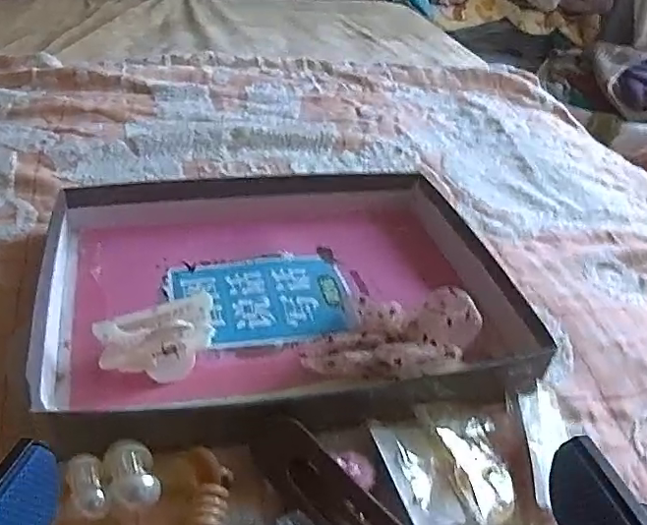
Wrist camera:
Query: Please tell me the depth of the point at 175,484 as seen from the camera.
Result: About 28.6 cm
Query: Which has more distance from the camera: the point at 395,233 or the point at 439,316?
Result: The point at 395,233
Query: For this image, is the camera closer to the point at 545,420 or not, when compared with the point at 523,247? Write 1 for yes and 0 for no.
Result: 1
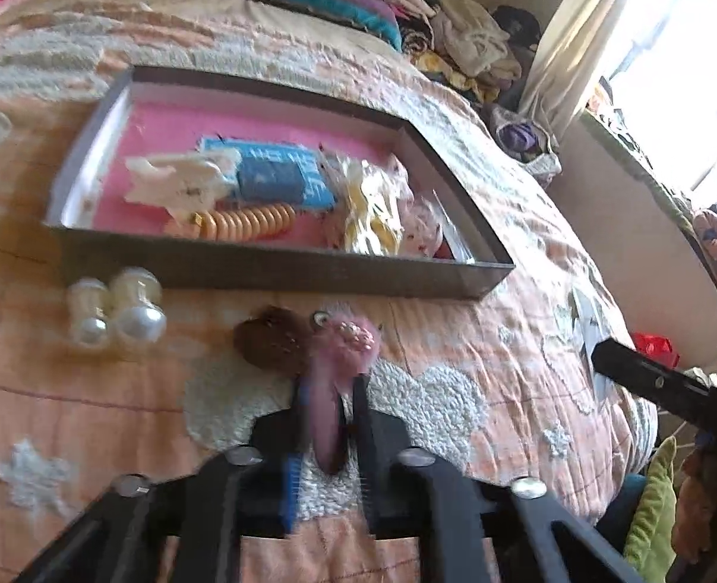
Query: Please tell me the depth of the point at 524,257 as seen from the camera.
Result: About 37.4 cm
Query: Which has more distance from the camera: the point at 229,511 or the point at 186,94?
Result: The point at 186,94
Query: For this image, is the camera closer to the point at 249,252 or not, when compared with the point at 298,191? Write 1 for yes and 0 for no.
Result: 1
